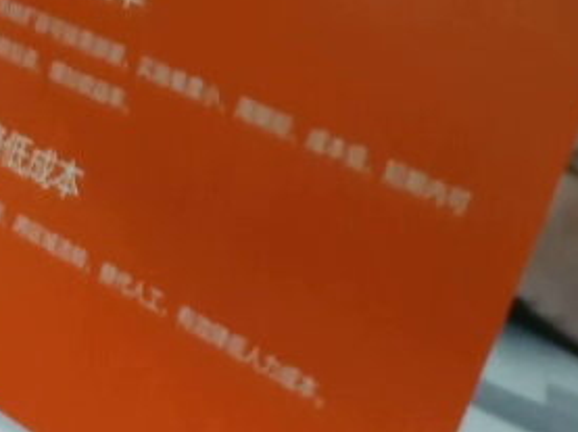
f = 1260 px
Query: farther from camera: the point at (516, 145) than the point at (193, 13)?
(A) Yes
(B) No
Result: (B)
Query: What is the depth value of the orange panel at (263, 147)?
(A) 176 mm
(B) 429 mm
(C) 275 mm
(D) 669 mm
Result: (A)
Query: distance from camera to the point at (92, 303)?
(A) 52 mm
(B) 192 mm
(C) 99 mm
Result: (B)
